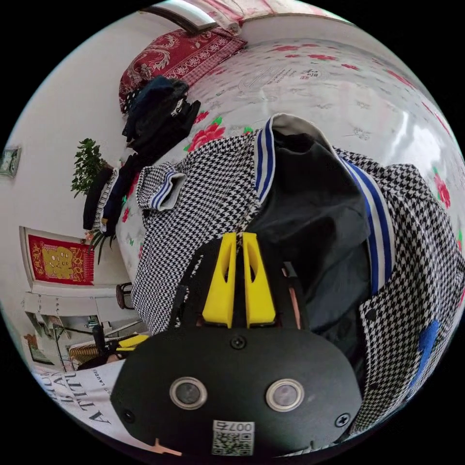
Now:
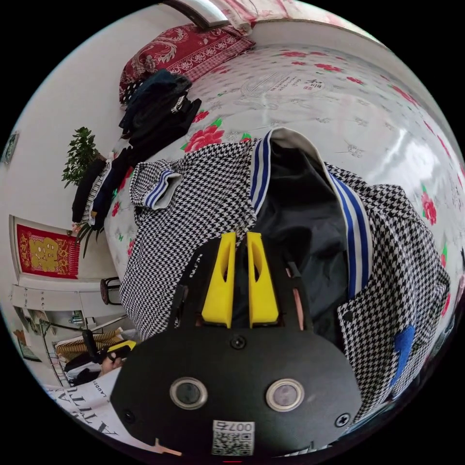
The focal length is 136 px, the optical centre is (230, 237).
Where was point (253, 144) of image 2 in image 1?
[254, 134]
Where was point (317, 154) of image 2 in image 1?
[324, 138]
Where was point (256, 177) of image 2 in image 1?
[261, 166]
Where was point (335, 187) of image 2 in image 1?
[347, 170]
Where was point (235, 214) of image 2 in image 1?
[240, 207]
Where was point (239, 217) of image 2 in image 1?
[245, 210]
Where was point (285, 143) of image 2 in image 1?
[288, 130]
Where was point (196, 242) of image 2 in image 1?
[202, 240]
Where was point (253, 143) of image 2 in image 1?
[254, 133]
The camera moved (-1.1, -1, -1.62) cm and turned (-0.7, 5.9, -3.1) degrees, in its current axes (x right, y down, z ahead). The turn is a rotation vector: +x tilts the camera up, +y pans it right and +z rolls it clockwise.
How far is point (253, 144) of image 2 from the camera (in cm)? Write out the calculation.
Same point in image 1: (254, 134)
Lens distortion: too large to triangulate
Depth ≈ 22.1 cm
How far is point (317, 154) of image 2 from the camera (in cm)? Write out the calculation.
Same point in image 1: (324, 138)
Lens distortion: too large to triangulate
Depth ≈ 16.8 cm
